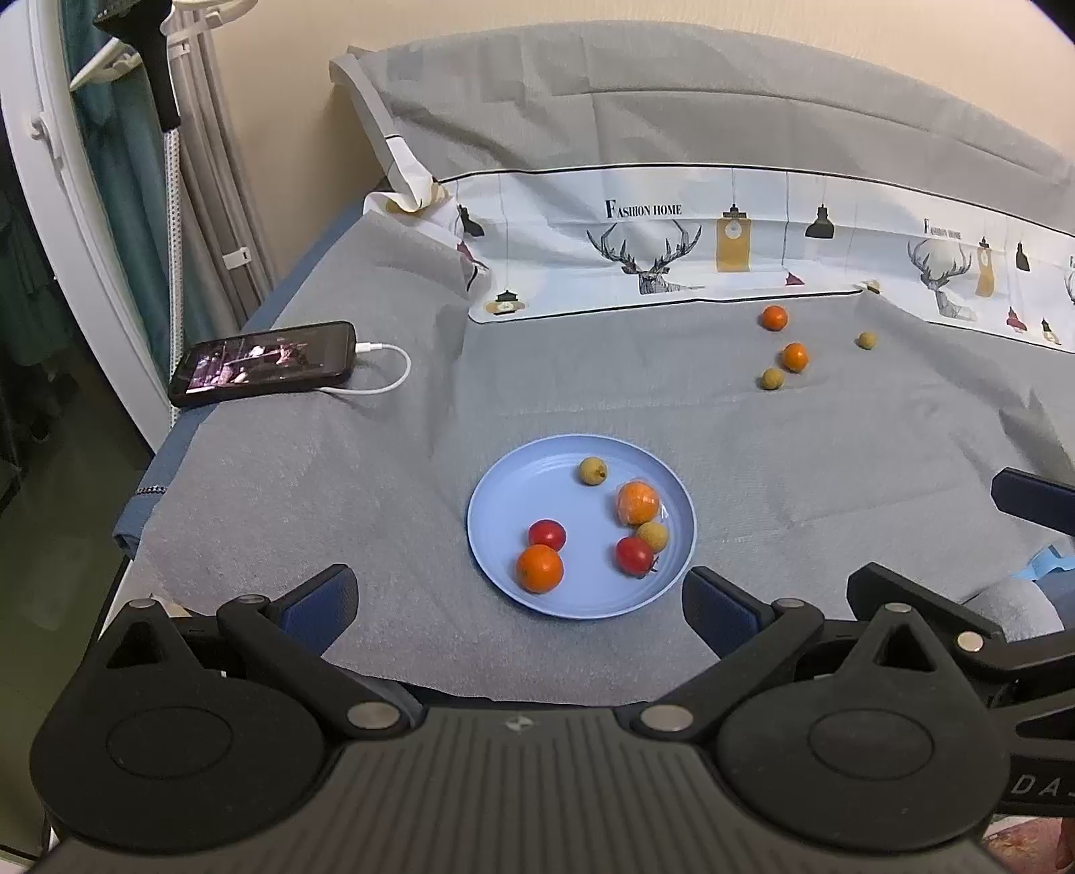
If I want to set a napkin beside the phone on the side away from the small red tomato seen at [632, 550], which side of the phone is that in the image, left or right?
left
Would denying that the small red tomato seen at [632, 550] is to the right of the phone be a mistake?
yes
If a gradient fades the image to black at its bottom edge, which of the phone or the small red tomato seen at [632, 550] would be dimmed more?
the small red tomato
